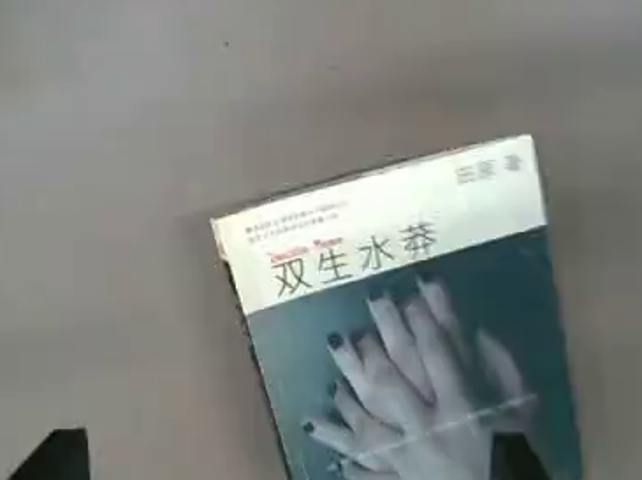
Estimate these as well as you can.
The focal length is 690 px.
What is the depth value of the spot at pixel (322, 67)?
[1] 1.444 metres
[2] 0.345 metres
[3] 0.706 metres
[2] 0.345 metres
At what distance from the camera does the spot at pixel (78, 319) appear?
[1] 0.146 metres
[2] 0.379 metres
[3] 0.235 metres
[2] 0.379 metres
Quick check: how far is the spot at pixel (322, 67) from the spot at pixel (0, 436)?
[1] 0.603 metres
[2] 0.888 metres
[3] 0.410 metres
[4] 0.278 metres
[4] 0.278 metres
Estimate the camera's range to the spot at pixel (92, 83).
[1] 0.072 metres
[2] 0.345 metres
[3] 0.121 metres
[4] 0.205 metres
[2] 0.345 metres
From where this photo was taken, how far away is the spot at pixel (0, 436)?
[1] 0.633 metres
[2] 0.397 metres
[2] 0.397 metres
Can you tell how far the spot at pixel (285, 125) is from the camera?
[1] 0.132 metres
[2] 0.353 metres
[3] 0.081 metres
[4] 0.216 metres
[2] 0.353 metres
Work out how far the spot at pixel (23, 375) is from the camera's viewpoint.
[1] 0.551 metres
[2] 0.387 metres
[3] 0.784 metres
[2] 0.387 metres
